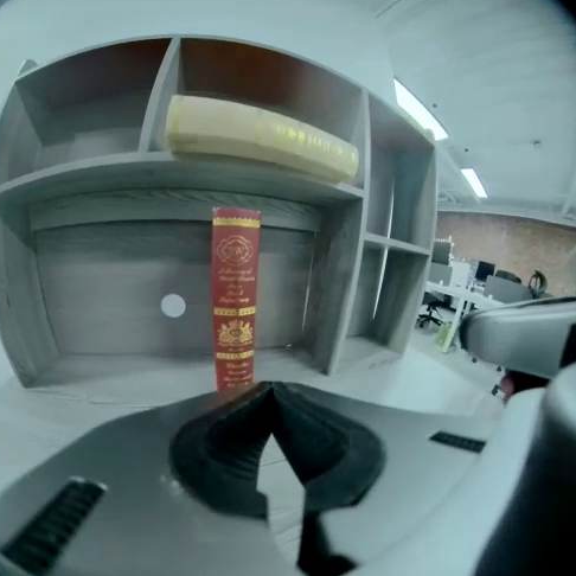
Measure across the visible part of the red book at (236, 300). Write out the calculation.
Physical size ≈ 5.0 cm
Edges: (211, 299), (256, 301)
Size in pixels = √((256 - 211)² + (301 - 299)²) = 45 px
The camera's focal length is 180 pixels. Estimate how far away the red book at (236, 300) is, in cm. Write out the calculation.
Depth = focal length · physical size / size in pixels = 180 · 5.0 / 45 = 20.0 cm
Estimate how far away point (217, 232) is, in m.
0.17
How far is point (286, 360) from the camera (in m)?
0.38
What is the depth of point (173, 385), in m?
0.27
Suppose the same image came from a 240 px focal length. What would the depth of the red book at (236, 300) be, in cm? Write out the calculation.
Depth = focal length · physical size / size in pixels = 240 · 5.0 / 45 = 26.7 cm
